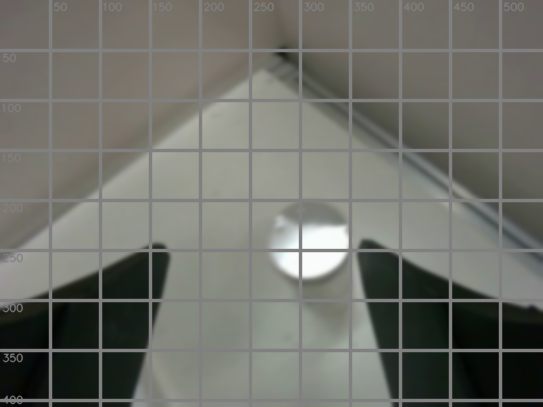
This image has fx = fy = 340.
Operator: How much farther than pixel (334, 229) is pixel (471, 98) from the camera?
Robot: Roughly 8.5 cm
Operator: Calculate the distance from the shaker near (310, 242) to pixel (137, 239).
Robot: Roughly 29.3 cm
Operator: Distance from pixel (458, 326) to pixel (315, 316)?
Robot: Roughly 29.2 cm
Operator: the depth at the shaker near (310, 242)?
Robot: Roughly 22.5 cm
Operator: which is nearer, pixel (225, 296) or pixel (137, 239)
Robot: Pixel (225, 296)
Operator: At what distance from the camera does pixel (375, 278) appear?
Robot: Roughly 12.3 cm
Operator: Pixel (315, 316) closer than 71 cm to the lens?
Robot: Yes
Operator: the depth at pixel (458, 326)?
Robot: Roughly 6.8 cm
